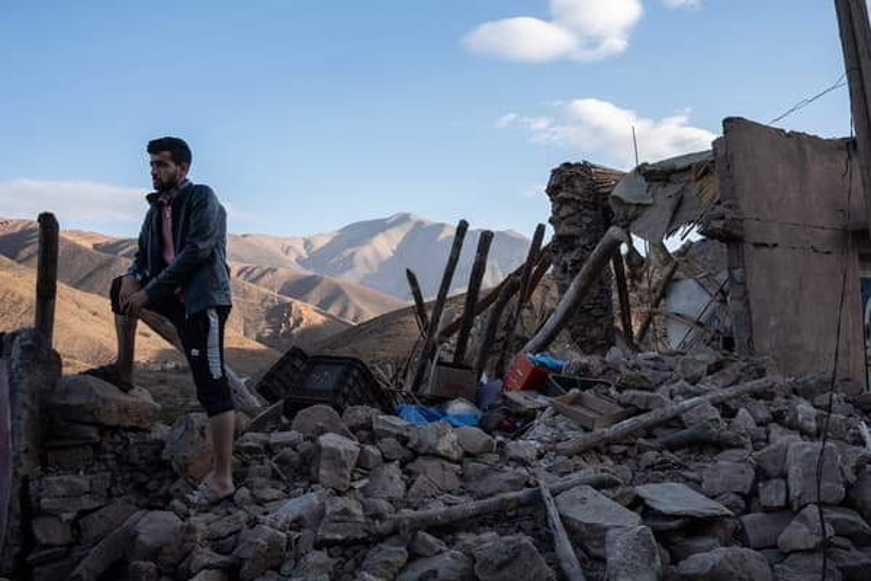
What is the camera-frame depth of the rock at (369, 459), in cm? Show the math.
Edges: (370, 444), (370, 470)
Real size across the line of sight ~ 14.3 cm
Size in pixels = 470 - 444 = 26 px
Focal length ~ 690 px
Depth = focal length * real size / size in pixels = 690 * 14.3 / 26 = 379.5 cm
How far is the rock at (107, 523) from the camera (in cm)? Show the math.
Edges: (80, 543), (134, 503)
Real size across the line of sight ~ 33.7 cm
Size in pixels = sqrt((134 - 80)**2 + (543 - 503)**2) = 67 px
Depth = focal length * real size / size in pixels = 690 * 33.7 / 67 = 347.1 cm
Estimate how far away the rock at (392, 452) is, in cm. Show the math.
Edges: (380, 439), (408, 461)
Real size across the line of sight ~ 20.9 cm
Size in pixels = sqrt((408 - 380)**2 + (461 - 439)**2) = 36 px
Depth = focal length * real size / size in pixels = 690 * 20.9 / 36 = 400.6 cm
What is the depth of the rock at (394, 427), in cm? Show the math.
Edges: (371, 422), (417, 427)
Real size across the line of sight ~ 28.7 cm
Size in pixels = sqrt((417 - 371)**2 + (427 - 422)**2) = 46 px
Depth = focal length * real size / size in pixels = 690 * 28.7 / 46 = 430.5 cm
